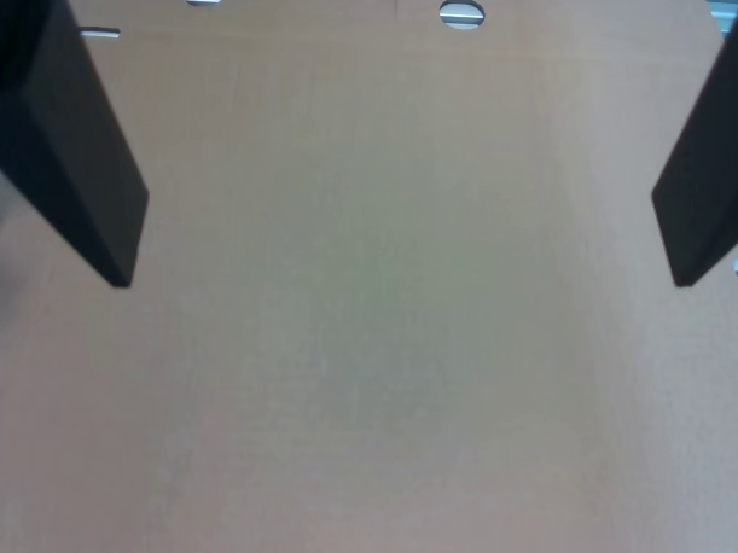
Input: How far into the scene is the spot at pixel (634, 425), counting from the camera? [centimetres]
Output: ~35.0 cm
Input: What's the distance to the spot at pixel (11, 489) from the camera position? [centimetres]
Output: ~31.4 cm
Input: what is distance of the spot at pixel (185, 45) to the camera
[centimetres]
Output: ~46.6 cm
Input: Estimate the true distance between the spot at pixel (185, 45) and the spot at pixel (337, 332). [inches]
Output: ~8.7 in
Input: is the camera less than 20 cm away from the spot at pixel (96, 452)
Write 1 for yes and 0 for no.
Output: 0
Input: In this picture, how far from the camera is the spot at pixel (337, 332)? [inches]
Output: ~14.4 in
